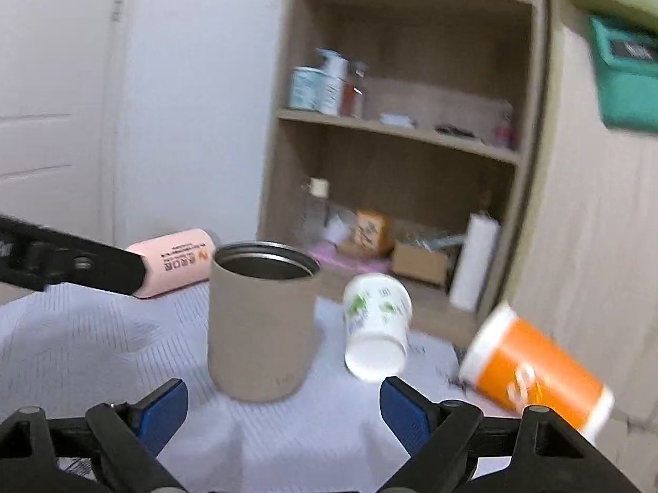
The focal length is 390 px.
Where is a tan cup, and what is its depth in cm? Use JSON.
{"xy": [261, 334], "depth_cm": 25.0}
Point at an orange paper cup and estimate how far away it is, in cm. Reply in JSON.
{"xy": [511, 362], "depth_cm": 27.6}
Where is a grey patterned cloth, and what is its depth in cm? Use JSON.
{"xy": [66, 348], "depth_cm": 30.4}
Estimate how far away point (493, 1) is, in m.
0.465
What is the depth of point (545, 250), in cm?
50.1
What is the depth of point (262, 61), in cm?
103.9
